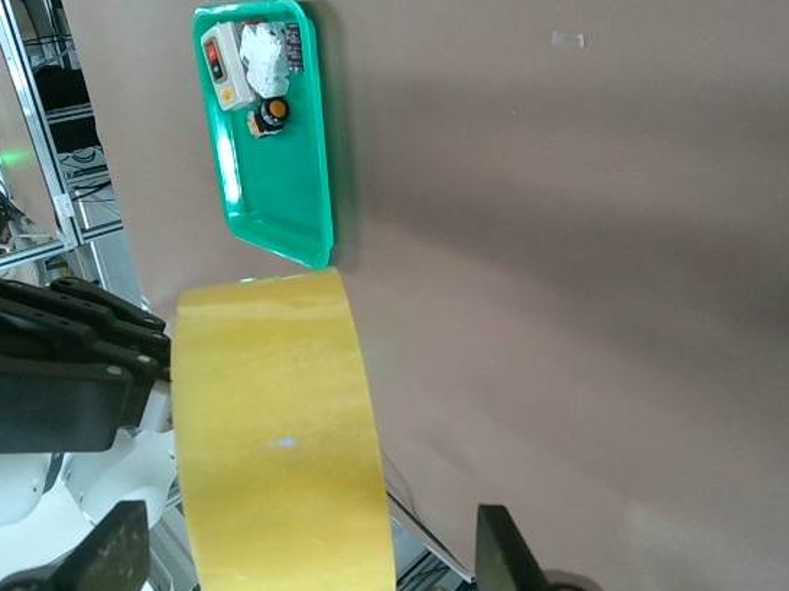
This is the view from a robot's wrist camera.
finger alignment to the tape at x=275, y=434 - Left by 10 mm, then up by 30 mm.
